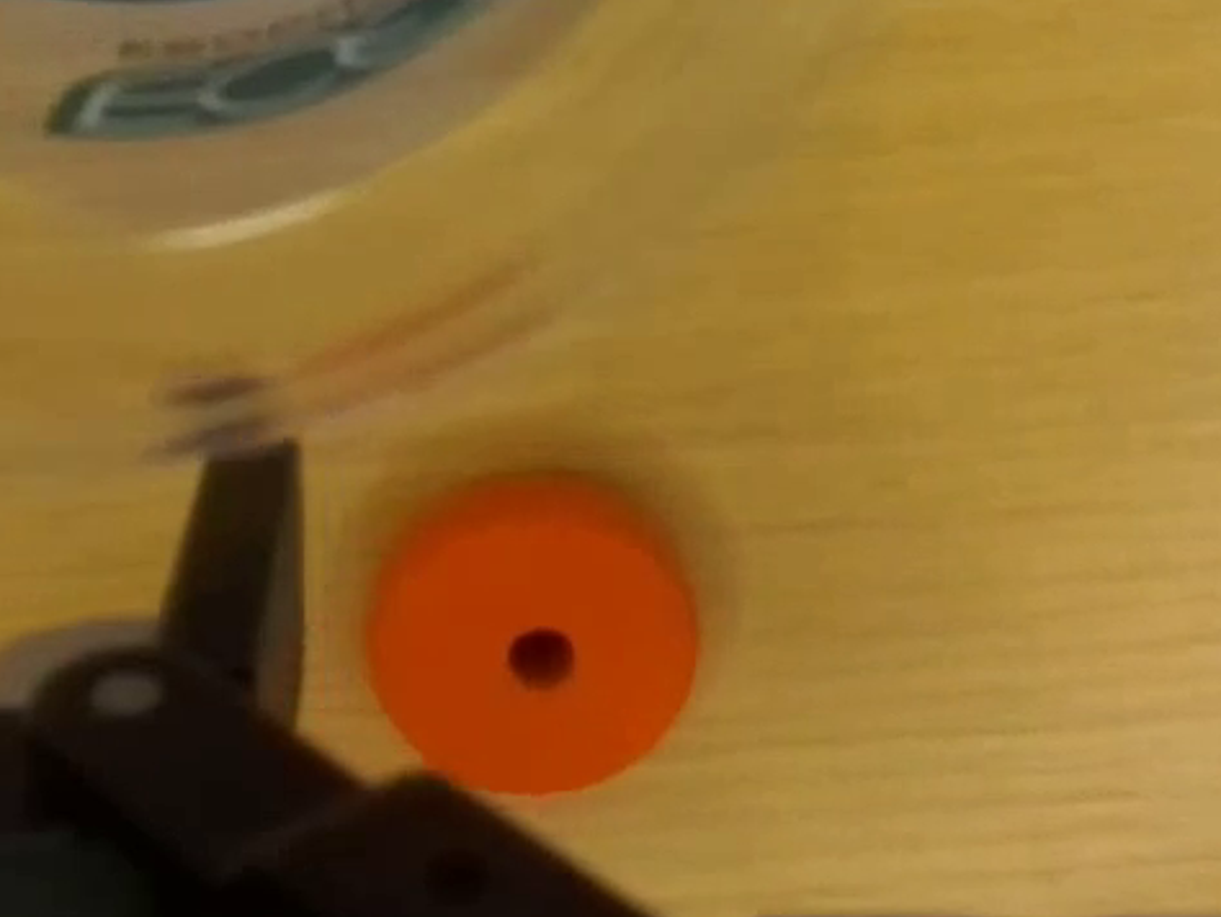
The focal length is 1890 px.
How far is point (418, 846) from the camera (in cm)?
9.3
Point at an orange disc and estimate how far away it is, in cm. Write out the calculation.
Position in the image: (534, 616)
Edge pixels: (369, 634), (696, 634)
Apparent size = 696 - 369 = 327 px
Real size ~ 3.7 cm
Depth = focal length * real size / apparent size = 1890 * 3.7 / 327 = 21.4 cm
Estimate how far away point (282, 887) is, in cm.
9.0
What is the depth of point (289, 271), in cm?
20.7
